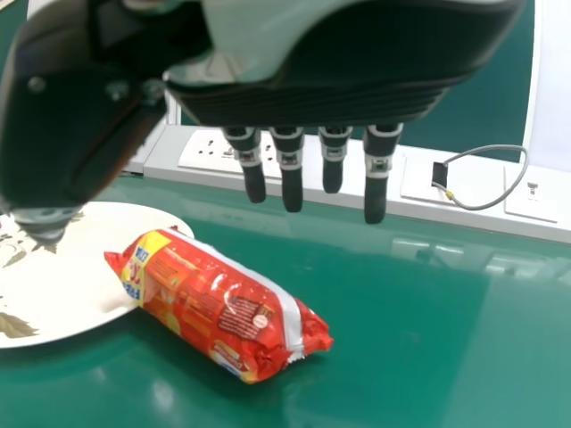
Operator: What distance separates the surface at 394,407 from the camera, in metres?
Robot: 0.163 m.
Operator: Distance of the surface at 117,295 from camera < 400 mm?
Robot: Yes.
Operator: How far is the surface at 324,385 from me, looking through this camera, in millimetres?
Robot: 178 mm.
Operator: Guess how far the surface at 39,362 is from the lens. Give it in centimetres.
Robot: 15.8 cm.
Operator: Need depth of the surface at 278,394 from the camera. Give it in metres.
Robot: 0.169 m.
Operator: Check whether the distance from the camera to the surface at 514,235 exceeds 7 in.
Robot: Yes.
